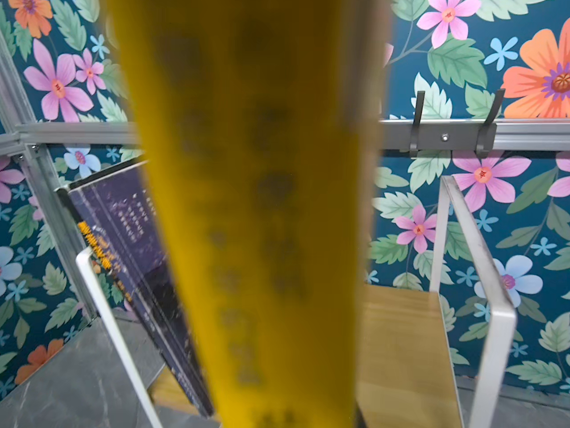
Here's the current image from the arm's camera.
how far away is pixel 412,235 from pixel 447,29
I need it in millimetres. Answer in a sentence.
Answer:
The distance of pixel 447,29 from pixel 412,235 is about 261 mm.
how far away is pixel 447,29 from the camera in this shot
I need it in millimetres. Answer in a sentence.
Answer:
The camera sees pixel 447,29 at a depth of 336 mm.
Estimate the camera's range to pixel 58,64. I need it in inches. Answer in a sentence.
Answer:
Pixel 58,64 is at a depth of 20.7 in.
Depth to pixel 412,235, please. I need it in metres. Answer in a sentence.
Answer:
The estimated depth of pixel 412,235 from the camera is 0.457 m.
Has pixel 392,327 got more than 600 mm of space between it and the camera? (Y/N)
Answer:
N
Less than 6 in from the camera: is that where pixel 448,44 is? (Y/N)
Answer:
N
